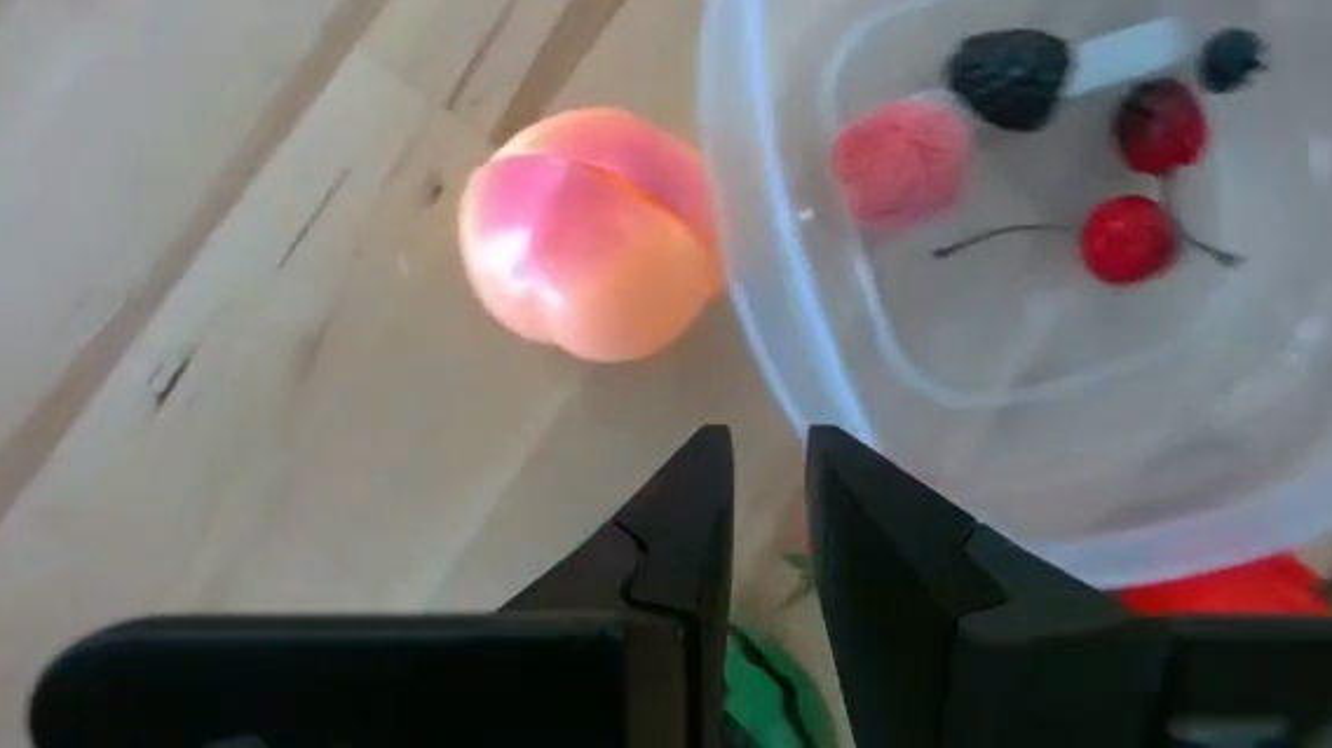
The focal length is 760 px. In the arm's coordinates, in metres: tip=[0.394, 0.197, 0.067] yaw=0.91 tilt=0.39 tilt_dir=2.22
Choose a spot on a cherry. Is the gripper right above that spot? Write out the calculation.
Cherry: pixel (1159, 118)
Spot straight below the gripper: (724, 420)
Offset right in the picture ≈ 0.102 m
Offset up in the picture ≈ 0.072 m
Picture right, in the arm's axes = (cos(yaw), sin(yaw)) = (cos(0.91), sin(0.91)) = (0.614, 0.790)
Picture up, in the arm's axes = (-sin(yaw), cos(yaw)) = (-0.790, 0.614)
Move = offset right × picture right + offset up × picture up = 0.102 × (0.614, 0.790) + 0.072 × (-0.790, 0.614) = (0.006, 0.125) m
New position = tip + move = (0.394, 0.197) + (0.006, 0.125) = (0.400, 0.322) m
Length of the move = √(0.006² + 0.125²) = 0.125 m
Lined up (within 0.02 m)? 0.125 ≥ 0.02, so no
